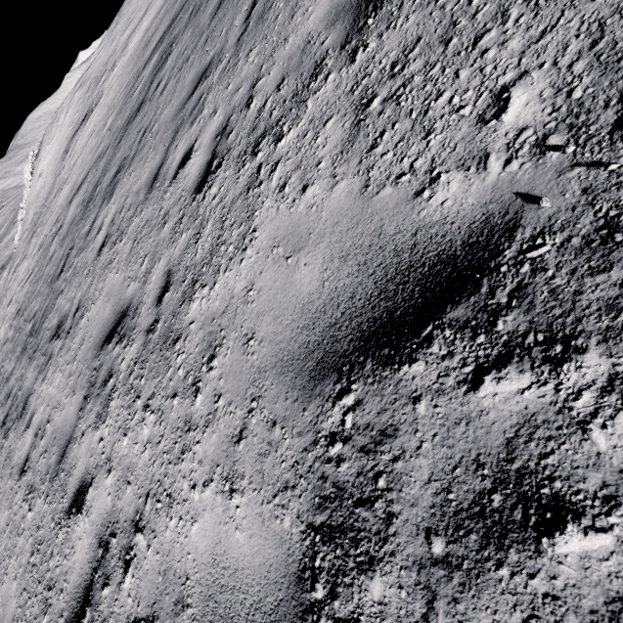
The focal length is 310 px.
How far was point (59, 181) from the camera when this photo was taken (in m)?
20.6

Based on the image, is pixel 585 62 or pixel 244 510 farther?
pixel 244 510

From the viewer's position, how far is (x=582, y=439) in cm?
86

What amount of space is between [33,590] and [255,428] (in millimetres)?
3947

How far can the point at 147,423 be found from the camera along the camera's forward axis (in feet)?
8.81

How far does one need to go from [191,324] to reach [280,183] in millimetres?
1370

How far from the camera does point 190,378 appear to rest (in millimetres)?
2415

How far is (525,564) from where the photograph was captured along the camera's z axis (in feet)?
2.84

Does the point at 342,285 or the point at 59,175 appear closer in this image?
the point at 342,285

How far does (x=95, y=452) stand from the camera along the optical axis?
3.32 meters

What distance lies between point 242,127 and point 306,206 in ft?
5.86

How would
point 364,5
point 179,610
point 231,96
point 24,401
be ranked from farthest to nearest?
point 24,401, point 231,96, point 364,5, point 179,610

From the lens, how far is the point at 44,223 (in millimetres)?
18867

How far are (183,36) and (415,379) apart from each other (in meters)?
10.5

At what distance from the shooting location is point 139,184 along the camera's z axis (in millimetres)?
5733

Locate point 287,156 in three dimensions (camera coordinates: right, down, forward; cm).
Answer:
(-19, -119, 240)

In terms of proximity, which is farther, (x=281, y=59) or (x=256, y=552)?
(x=281, y=59)

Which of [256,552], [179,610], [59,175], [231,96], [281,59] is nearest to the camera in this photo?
[256,552]

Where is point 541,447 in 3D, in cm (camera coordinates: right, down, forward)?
(67, 40, 91)

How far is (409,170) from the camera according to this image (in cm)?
155

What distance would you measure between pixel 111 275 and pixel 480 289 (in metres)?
5.51

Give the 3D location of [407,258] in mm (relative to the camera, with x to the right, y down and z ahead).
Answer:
(433, -238, 1410)

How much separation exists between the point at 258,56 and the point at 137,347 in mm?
3492
